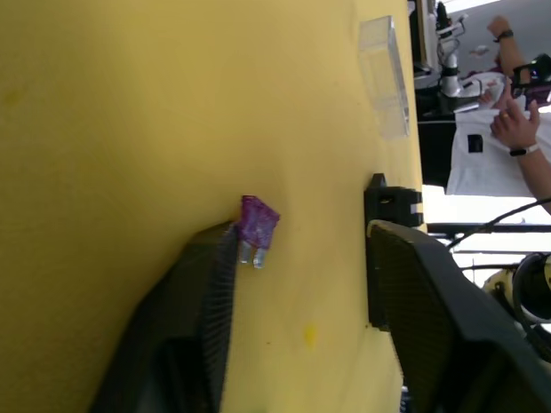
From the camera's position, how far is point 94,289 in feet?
0.210

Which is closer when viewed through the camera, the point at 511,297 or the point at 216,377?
the point at 216,377

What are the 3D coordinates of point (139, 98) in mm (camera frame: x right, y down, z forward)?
(-28, -23, 73)

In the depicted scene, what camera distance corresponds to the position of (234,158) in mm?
100

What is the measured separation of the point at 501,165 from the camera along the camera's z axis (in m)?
0.967

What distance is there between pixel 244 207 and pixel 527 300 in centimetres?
39.6

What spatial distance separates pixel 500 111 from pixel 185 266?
112.3cm

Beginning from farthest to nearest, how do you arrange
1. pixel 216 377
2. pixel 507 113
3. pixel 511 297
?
pixel 507 113 > pixel 511 297 > pixel 216 377

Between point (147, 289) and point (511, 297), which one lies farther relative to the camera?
point (511, 297)

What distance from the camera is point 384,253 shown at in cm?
8.9

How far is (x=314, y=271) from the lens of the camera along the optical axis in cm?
14.3

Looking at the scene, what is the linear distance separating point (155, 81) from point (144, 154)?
17mm

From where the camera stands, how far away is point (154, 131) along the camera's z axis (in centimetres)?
7.6

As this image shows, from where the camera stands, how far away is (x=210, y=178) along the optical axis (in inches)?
3.58

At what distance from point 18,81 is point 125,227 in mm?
30

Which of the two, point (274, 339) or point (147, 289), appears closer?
point (147, 289)

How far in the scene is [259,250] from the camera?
101 millimetres

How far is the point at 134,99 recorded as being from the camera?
0.234ft

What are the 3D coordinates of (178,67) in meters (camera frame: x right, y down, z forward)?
(-0.023, -0.033, 0.082)

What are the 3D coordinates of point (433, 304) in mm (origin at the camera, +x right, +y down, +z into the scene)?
(28, 18, 63)

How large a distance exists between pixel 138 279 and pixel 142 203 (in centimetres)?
1.6

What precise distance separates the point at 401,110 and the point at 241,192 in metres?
0.215

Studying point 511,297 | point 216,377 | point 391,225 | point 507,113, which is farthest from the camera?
point 507,113
